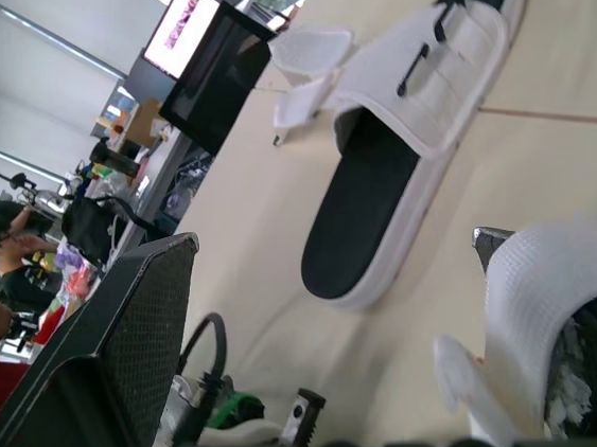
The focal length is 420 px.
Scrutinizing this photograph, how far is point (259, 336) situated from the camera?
1.221 ft

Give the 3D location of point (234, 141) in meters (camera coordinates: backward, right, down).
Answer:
(-0.701, -0.107, -0.139)

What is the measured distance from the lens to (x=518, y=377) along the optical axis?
0.074 metres

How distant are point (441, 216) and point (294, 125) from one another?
0.165 m

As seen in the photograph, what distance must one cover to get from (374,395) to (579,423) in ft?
0.625

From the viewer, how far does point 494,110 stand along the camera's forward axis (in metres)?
0.256

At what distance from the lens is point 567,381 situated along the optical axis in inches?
2.66

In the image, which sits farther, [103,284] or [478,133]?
[478,133]

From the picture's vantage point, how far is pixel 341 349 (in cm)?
28.3

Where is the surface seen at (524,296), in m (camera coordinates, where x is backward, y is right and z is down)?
(-0.075, 0.041, 0.013)

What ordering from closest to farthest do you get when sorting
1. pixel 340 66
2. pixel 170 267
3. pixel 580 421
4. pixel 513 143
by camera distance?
pixel 580 421
pixel 170 267
pixel 513 143
pixel 340 66

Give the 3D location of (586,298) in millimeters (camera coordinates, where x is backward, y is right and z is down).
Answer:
(-65, 46, 12)

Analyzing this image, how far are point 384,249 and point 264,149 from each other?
34.5cm

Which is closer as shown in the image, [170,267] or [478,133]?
[170,267]

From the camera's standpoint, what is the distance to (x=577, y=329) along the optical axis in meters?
0.066

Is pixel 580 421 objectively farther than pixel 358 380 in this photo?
No

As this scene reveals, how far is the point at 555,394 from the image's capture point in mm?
69

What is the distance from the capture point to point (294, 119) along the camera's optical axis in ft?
1.205

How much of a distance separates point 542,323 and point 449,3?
0.818 ft

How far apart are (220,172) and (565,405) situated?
0.664 meters

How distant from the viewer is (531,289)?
0.241 ft

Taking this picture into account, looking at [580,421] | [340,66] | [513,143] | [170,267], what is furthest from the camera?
[340,66]

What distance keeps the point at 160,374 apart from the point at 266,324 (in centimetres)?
29.9
